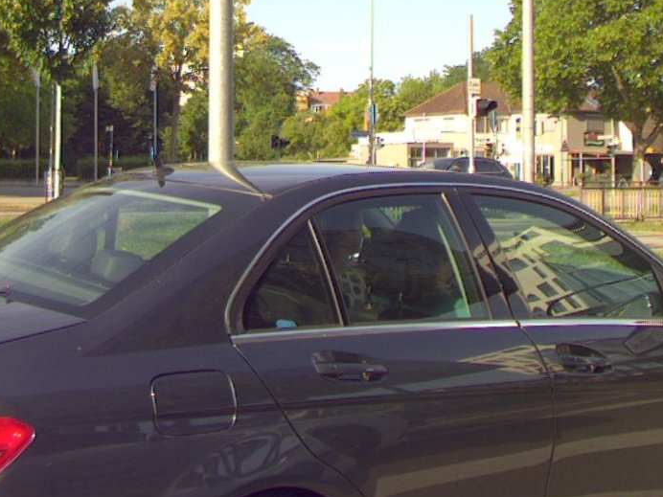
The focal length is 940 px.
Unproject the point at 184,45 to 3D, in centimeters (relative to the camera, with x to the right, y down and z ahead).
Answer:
(-570, -756, 3585)

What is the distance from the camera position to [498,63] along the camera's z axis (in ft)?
216

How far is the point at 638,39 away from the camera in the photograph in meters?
59.6

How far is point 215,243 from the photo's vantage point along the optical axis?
2.56 m

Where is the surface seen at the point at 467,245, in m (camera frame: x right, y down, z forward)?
(0.41, -0.01, 3.12)

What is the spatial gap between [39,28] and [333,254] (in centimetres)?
1372

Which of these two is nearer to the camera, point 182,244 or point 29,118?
point 182,244

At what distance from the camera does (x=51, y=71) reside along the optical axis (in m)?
16.1

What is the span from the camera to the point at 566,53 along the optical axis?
60.3m

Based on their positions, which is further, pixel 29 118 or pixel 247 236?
pixel 29 118

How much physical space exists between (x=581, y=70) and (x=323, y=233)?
6741cm

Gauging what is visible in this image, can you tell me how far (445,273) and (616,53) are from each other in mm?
60074

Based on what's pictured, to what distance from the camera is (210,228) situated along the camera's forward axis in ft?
8.10

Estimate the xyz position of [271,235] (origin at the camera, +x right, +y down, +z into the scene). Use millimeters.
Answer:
(-170, -36, 2614)

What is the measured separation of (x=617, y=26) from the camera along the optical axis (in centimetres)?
5813

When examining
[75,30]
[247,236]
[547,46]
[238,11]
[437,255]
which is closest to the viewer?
[247,236]

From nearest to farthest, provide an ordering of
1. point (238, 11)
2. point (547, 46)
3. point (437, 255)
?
1. point (437, 255)
2. point (238, 11)
3. point (547, 46)

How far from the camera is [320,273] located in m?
3.86

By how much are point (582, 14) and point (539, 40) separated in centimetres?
763

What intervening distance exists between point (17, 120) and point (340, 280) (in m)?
66.6

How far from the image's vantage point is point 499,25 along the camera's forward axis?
65.1 meters

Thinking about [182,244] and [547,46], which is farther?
[547,46]

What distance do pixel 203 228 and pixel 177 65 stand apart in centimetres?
3381
